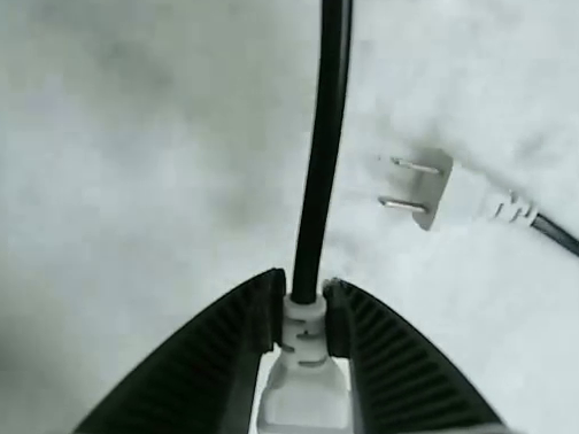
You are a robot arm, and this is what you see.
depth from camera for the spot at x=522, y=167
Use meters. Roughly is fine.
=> 0.16 m
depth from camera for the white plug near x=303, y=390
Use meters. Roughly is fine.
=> 0.12 m
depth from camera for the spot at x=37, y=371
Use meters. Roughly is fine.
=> 0.18 m
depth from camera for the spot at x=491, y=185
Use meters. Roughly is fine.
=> 0.16 m
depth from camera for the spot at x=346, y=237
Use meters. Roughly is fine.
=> 0.17 m
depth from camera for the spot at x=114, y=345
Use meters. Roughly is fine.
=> 0.17 m
